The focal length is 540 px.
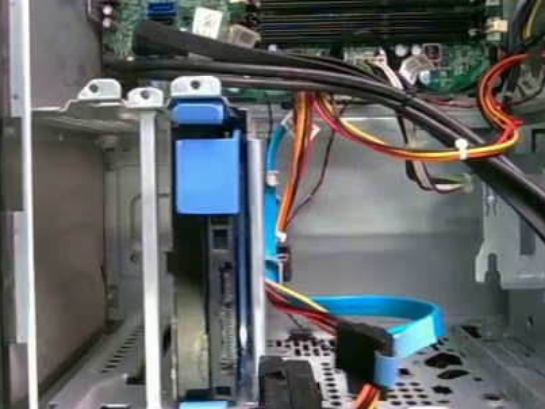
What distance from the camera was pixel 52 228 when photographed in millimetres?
254

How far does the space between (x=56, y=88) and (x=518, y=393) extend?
0.260 m

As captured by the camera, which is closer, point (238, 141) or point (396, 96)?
point (238, 141)

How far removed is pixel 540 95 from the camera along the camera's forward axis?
32.7 cm

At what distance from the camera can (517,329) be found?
0.328 m

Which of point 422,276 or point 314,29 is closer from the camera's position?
point 314,29

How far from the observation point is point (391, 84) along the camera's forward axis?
278 mm

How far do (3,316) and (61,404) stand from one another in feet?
0.158

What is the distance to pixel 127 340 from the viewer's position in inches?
11.10

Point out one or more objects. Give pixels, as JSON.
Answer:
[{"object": "orange-red wires", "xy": [418, 155]}, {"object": "blue cable", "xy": [398, 312]}]

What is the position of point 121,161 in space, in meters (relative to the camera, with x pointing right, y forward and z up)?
(-0.097, 0.338, 0.027)

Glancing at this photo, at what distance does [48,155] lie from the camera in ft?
0.816

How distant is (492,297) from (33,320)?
278 mm

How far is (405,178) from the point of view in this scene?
0.343 m

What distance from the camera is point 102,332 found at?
0.313 m

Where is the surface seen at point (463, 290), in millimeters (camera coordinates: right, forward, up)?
(121, 348, -54)

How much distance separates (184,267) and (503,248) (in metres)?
0.180

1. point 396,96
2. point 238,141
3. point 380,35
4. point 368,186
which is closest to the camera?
point 238,141
